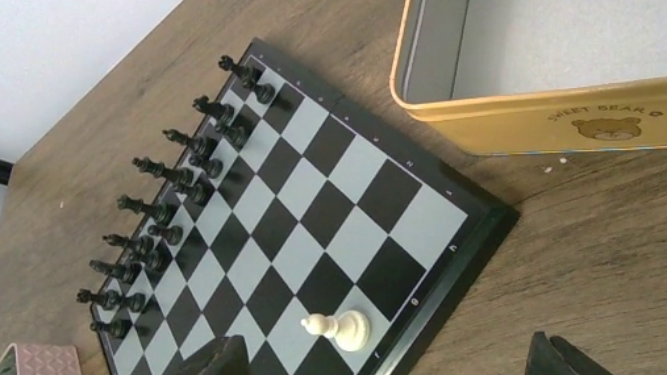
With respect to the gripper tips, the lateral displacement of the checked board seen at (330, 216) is 1.3 in to the left.
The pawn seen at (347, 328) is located 6.5 in from the end effector's fingertips.
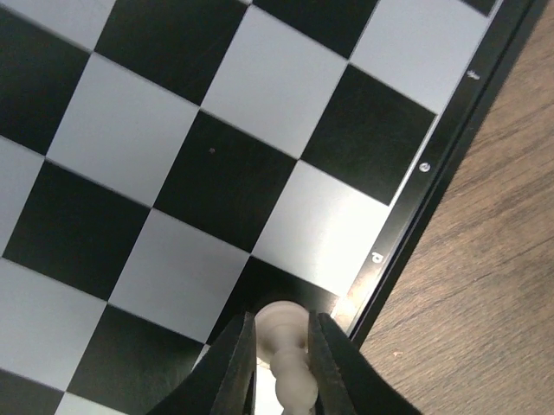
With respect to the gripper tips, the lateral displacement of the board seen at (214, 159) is 0.8 in to the left.
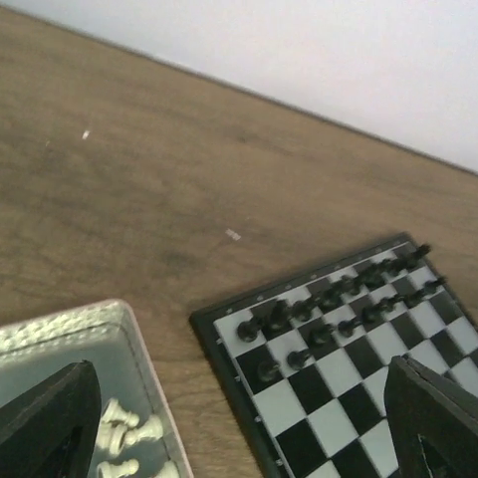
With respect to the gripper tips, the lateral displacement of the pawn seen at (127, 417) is 3.0 in to the left.
